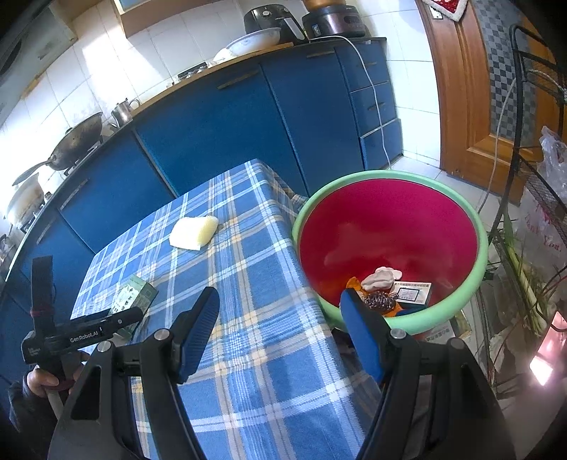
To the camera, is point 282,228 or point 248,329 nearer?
point 248,329

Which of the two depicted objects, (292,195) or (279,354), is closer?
(279,354)

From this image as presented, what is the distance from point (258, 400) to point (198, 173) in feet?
2.235

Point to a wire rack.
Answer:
(531, 183)

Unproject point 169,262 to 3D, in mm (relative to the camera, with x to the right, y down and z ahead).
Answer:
(-168, 42, 294)

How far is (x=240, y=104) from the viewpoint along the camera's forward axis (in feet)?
2.040

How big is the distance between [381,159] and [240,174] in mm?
1016

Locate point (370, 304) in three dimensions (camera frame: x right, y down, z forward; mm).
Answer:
(169, 134, 372)

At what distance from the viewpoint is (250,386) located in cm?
13.7

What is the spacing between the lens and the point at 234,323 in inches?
7.26

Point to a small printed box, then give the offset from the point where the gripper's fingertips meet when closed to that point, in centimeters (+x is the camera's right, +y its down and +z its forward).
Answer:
(413,294), offset (25.2, 7.9, 22.0)

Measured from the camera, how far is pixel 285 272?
0.206m

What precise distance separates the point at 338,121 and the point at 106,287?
101.5 centimetres

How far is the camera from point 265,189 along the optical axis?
32.8cm

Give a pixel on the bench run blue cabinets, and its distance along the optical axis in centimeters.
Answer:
[219, 130], 63.3 centimeters

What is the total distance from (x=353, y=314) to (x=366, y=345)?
1.9cm

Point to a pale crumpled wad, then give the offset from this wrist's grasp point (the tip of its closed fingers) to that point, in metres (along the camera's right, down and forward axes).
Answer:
(383, 275), offset (0.201, 0.046, 0.262)

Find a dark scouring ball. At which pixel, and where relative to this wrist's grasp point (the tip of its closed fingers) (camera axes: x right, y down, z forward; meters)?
(379, 300), offset (0.188, 0.092, 0.245)

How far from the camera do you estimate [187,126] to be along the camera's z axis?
1.871 ft

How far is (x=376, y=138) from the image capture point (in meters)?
1.016

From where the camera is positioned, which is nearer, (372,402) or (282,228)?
(372,402)

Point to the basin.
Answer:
(475, 247)

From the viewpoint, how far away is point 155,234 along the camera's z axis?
1.248ft
